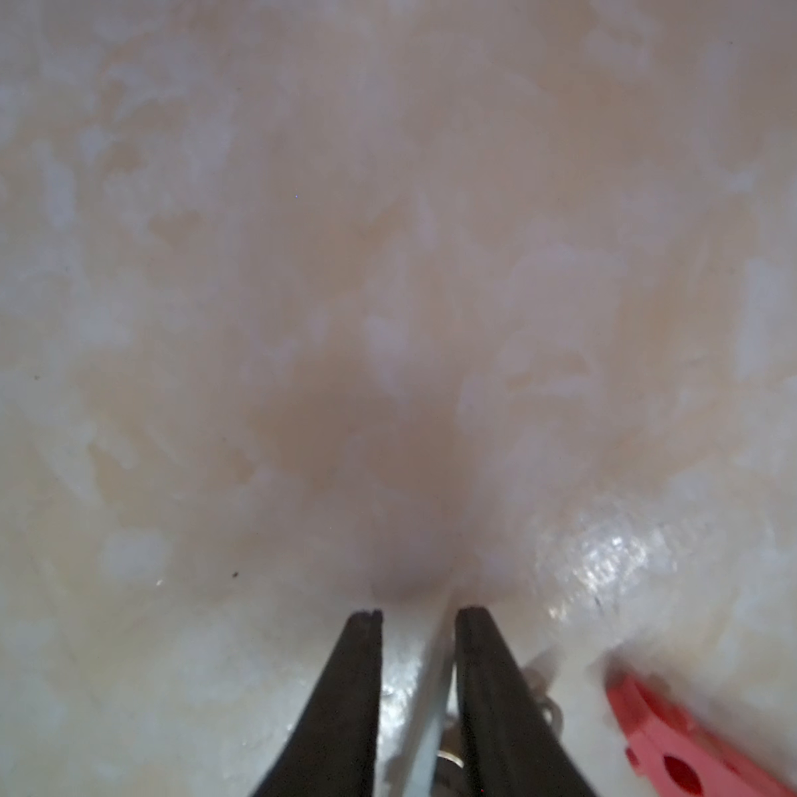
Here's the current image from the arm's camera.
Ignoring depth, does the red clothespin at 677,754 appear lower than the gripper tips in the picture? Yes.
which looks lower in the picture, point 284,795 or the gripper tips Point 284,795.
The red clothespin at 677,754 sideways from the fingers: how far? Right 0.051 meters.
